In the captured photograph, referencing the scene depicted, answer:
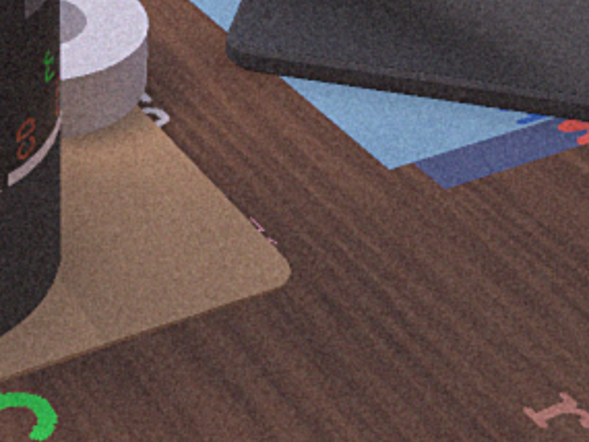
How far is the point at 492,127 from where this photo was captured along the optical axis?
1.370ft

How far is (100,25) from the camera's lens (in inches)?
15.96

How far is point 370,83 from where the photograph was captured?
42.6 cm

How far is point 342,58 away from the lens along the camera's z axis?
1.396 ft

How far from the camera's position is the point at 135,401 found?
31.4cm

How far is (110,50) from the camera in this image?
0.395 m

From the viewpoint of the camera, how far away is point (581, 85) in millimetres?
424

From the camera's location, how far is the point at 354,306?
1.139 feet
